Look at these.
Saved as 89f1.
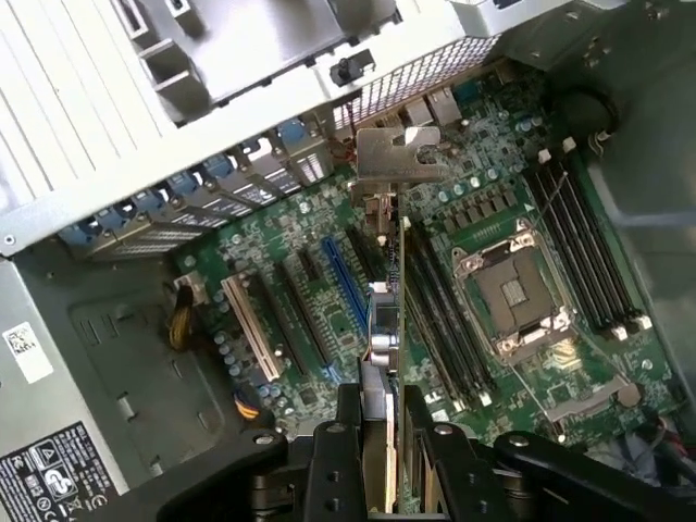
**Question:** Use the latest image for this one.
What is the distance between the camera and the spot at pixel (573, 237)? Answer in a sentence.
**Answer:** The spot at pixel (573, 237) sits about 0.329 meters away.

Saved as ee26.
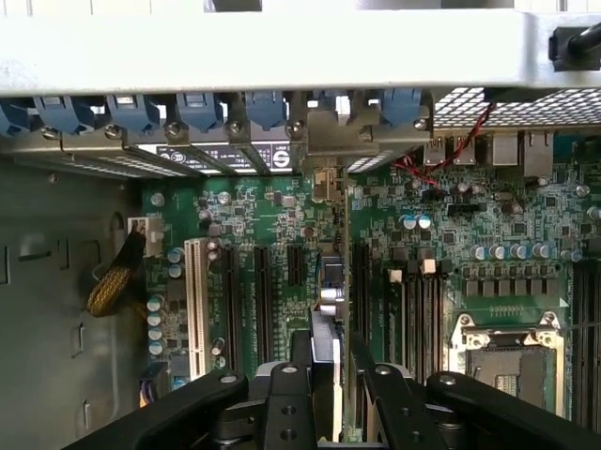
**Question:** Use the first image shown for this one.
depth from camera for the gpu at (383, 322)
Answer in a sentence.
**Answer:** It's 0.147 meters away.

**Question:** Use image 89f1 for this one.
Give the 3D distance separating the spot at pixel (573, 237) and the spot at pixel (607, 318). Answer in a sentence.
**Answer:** I'd say 0.068 meters.

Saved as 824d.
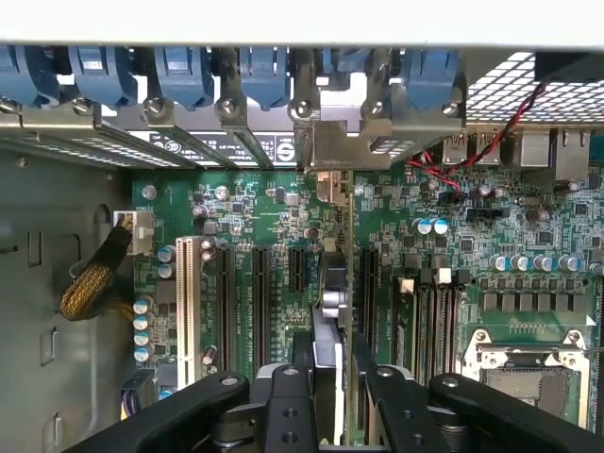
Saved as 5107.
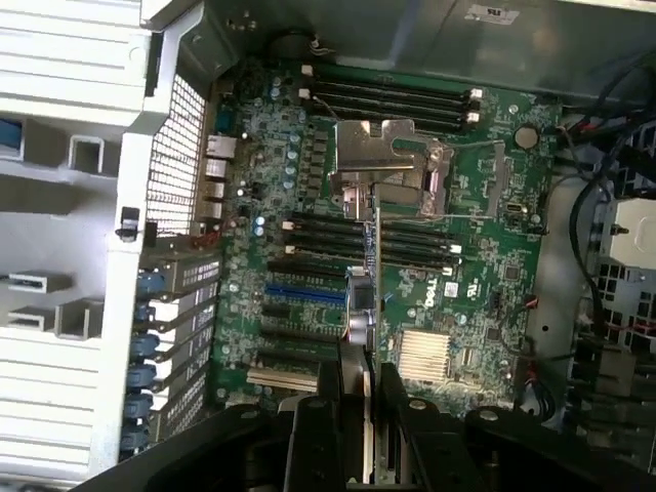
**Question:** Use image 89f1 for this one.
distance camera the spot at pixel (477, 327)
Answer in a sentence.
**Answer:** It's about 0.335 meters away.

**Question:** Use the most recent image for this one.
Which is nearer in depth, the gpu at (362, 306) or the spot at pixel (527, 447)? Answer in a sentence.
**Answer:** The spot at pixel (527, 447) is nearer.

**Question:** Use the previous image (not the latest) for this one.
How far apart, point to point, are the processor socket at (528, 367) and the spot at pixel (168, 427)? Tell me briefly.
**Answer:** Roughly 0.213 meters.

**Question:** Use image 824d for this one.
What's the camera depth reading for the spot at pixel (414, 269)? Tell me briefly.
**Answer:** Estimated at 0.214 meters.

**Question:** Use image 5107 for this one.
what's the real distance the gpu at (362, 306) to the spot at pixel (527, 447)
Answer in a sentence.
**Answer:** It comes to 0.070 meters.

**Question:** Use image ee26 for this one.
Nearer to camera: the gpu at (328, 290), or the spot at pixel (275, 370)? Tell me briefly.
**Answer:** The spot at pixel (275, 370), I think.

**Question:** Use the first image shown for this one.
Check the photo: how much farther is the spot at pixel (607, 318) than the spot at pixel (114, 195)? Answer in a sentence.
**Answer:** The gap is 0.146 meters.

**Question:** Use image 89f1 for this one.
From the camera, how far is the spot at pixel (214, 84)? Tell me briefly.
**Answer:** Roughly 0.347 meters from the viewpoint.

